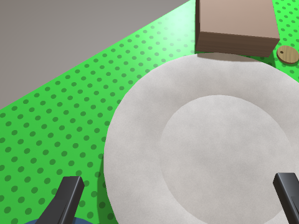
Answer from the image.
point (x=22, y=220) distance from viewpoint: 21 cm
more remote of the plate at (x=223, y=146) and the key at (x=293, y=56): the key
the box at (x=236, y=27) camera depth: 27 cm
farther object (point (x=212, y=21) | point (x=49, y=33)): point (x=49, y=33)
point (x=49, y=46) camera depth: 120 cm
